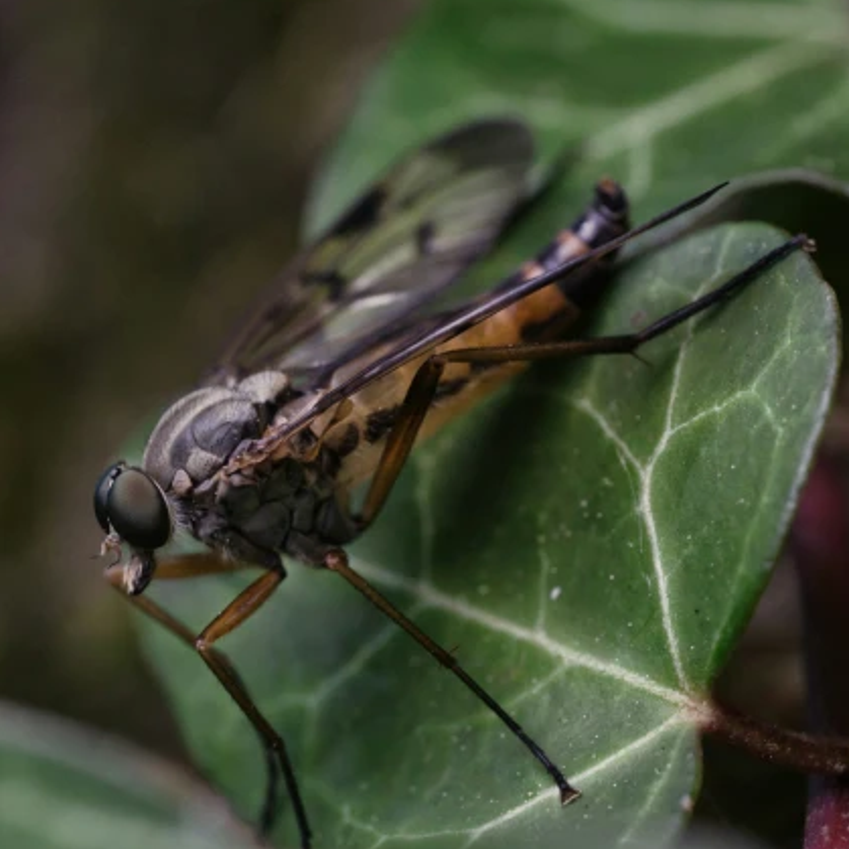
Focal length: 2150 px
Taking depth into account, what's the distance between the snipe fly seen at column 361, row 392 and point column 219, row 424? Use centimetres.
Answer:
0.3 centimetres.
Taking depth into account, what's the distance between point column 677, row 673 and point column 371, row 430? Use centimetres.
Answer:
1.0 centimetres.
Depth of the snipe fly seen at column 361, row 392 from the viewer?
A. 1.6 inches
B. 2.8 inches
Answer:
A.
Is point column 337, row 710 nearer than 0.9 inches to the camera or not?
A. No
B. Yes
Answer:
A.
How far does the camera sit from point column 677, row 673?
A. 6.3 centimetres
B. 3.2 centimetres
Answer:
B.
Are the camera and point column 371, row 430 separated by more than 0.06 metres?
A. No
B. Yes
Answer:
A.
